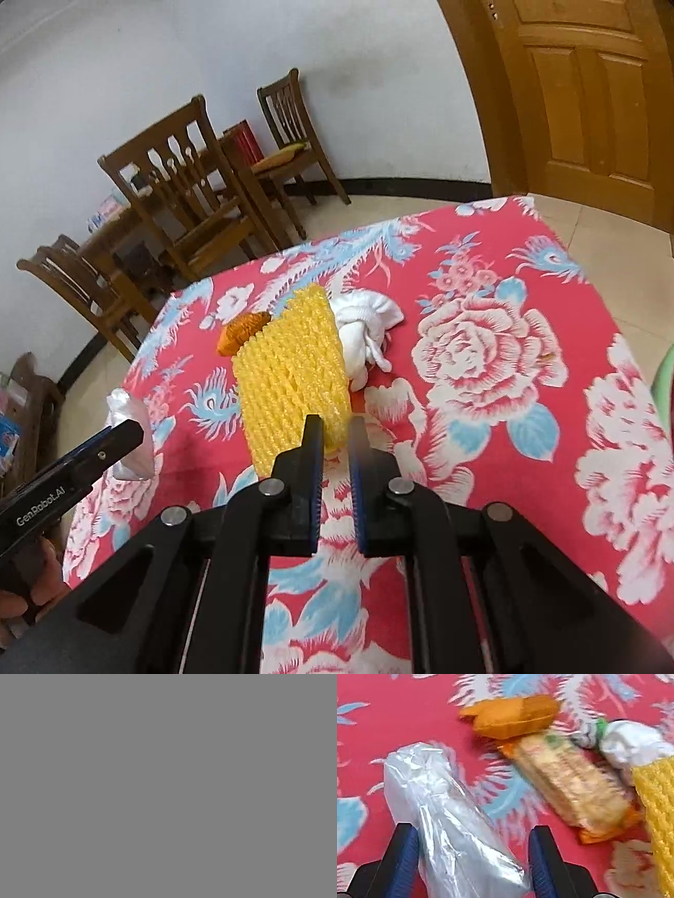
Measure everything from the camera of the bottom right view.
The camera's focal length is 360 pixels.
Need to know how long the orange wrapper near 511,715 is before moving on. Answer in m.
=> Around 0.06 m, longest side.
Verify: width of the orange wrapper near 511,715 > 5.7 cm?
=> Nope.
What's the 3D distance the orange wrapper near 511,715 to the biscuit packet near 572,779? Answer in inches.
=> Just about 2 in.
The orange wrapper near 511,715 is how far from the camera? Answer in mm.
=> It's 231 mm away.
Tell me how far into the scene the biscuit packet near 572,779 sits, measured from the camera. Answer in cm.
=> Estimated at 23 cm.
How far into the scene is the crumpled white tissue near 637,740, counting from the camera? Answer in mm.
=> Somewhere near 254 mm.
